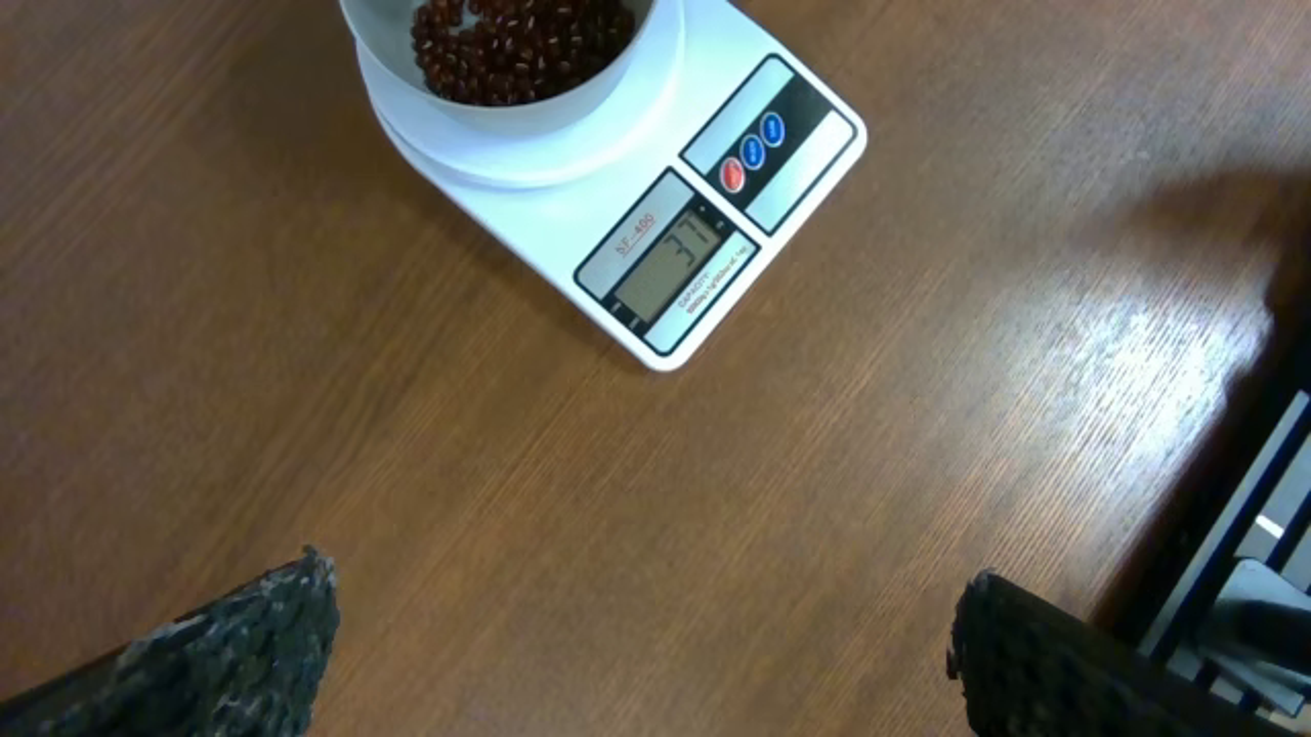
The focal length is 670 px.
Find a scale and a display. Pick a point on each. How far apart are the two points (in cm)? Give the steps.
Scale: pixel (648, 203), depth ≈ 29.6 cm
Display: pixel (689, 242), depth ≈ 29.8 cm
Offset in the image plane ≈ 2.5 cm
Depth offset = 29.8 - 29.6 = 0.2 cm
Total distance = sqrt(offset in the image plane^2 + depth offset^2) = sqrt(2.5^2 + 0.2^2) = 2.5 cm
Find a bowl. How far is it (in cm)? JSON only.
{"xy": [521, 115], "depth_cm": 24.4}
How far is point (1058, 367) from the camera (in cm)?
31.3
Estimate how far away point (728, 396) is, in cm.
30.8
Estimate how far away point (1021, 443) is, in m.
0.309
